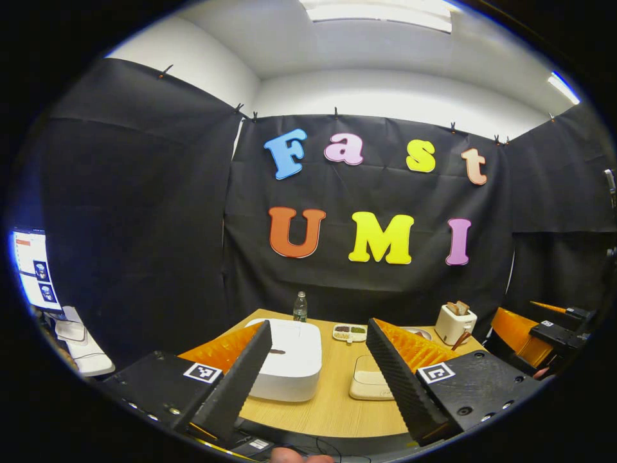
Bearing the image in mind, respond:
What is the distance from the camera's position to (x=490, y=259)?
0.768 meters

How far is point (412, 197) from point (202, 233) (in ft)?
3.696

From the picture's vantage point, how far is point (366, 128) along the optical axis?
103.7 centimetres

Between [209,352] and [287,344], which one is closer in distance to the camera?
[209,352]

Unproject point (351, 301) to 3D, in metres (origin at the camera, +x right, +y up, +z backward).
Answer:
(0.223, -0.422, -1.006)

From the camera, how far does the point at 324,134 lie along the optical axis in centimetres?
108.4

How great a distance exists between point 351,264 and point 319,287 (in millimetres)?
217

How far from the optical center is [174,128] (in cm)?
71.5

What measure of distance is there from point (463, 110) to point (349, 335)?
1892 mm

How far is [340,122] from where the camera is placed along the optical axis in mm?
1072

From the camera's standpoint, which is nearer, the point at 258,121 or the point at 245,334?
the point at 245,334

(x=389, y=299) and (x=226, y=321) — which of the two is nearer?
(x=389, y=299)

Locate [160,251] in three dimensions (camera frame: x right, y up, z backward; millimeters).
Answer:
(-692, -99, -766)

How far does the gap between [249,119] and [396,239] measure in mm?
1258

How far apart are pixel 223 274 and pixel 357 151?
3.602ft

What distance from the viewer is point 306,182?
108.2 cm

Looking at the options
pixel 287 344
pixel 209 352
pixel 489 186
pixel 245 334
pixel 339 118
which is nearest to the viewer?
pixel 209 352

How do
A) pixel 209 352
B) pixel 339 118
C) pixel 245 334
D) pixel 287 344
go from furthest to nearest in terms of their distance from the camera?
1. pixel 339 118
2. pixel 287 344
3. pixel 245 334
4. pixel 209 352

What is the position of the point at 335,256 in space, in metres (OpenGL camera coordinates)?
(0.136, -0.148, -1.038)

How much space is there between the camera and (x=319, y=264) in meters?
1.043

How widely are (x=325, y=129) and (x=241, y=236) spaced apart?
0.852 meters

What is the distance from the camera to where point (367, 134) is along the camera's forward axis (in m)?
1.033

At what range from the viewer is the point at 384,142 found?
1.007 meters
